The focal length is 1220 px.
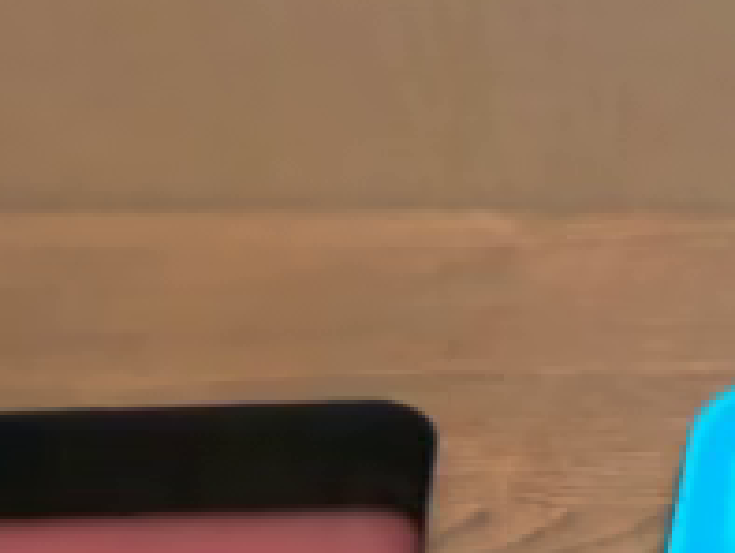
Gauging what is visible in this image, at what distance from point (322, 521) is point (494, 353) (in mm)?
121

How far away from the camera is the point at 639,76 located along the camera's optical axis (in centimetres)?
57.8

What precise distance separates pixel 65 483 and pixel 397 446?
0.11 meters

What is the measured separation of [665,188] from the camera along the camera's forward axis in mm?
598

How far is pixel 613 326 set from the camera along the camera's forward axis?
1.613 ft

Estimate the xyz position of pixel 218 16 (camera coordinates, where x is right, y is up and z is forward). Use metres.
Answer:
(-0.066, 0.121, 0.609)

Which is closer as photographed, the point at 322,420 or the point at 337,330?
the point at 322,420

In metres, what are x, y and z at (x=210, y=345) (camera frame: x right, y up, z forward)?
(-0.060, -0.029, 0.514)

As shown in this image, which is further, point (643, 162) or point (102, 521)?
point (643, 162)

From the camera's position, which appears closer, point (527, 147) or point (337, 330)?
point (337, 330)

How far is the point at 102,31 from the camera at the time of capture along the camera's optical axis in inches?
24.55

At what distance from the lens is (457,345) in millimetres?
493

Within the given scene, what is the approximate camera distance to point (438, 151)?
2.014ft

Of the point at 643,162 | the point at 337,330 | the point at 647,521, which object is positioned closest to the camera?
the point at 647,521

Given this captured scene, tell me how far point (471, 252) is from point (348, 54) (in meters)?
0.11

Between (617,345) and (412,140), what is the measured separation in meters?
0.18

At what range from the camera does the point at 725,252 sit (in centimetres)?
54.7

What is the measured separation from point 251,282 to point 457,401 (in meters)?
0.15

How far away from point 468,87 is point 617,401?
21.2cm

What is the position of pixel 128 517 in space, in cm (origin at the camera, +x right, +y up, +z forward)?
(-7.3, -7.7, 40.5)

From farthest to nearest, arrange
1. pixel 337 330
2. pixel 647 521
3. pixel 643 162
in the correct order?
pixel 643 162 → pixel 337 330 → pixel 647 521

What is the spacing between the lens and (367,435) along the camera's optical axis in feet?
1.25

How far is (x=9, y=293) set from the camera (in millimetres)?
577
